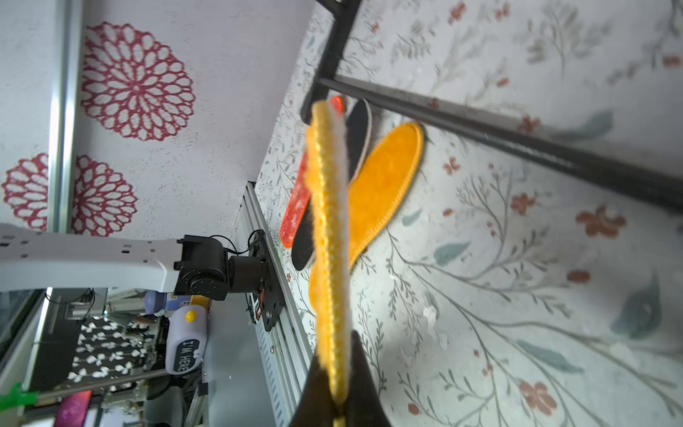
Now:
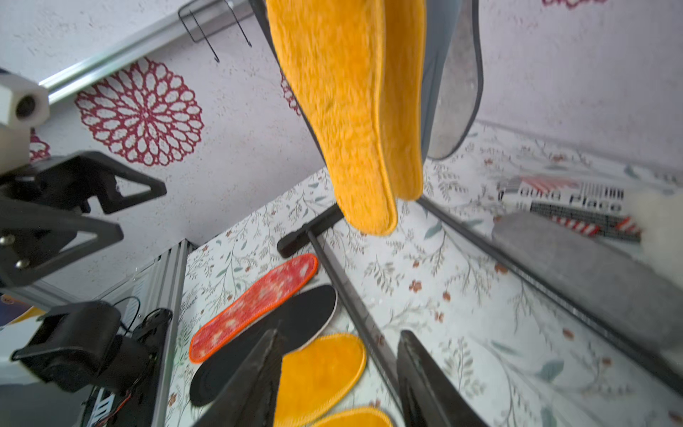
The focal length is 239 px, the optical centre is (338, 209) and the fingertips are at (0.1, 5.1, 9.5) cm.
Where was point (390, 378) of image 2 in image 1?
[458, 122]
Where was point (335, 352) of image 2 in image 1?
[387, 153]
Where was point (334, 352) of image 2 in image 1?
[387, 154]
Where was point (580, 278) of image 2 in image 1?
out of view
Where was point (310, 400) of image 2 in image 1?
[381, 204]
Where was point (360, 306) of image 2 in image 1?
[400, 94]
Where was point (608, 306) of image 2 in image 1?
out of view
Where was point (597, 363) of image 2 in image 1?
out of view
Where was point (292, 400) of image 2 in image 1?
[365, 217]
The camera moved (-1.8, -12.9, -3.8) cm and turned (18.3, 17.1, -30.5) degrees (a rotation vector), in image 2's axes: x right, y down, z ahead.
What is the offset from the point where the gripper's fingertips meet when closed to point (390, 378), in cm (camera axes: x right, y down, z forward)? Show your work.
Same point in image 1: (458, 122)
Lens distortion: small, but non-square pixels can throw off triangulation
Depth ≈ 25.0 cm
Right of the camera ≈ 5.4 cm
Down from the camera ≈ 16.6 cm
Offset = (right, down, depth) − fingertips = (5.4, 16.6, 25.0) − (0.1, 5.1, 9.5) = (5.3, 11.5, 15.5) cm
Between the fingers? no
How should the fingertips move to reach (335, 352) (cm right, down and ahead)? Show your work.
Same point in image 1: (387, 153)
Lens distortion: small, but non-square pixels can throw off triangulation
Depth ≈ 29.7 cm
Right of the camera ≈ -0.4 cm
Down from the camera ≈ 16.6 cm
Offset = (right, down, depth) − fingertips = (-0.4, 16.6, 29.7) − (0.1, 5.1, 9.5) = (-0.5, 11.5, 20.2) cm
Between the fingers? no
